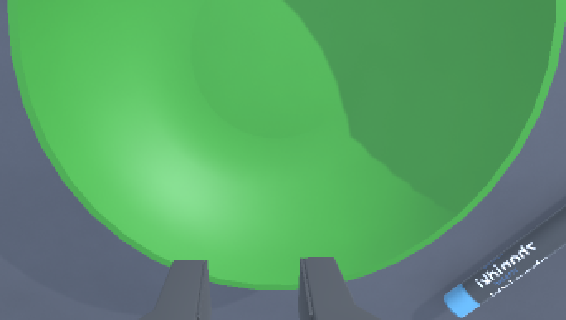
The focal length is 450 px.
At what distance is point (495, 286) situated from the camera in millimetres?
240

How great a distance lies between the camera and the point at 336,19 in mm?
189

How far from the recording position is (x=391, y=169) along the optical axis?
20.2 centimetres

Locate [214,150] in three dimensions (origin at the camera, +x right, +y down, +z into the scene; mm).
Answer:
(-32, -4, 206)

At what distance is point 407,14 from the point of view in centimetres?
18.7

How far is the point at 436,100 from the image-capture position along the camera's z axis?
19.2 centimetres

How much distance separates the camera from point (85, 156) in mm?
170

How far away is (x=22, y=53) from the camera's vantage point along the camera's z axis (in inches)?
5.67

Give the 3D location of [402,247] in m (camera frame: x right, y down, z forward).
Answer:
(0.049, 0.037, 0.187)

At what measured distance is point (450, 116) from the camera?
189 millimetres
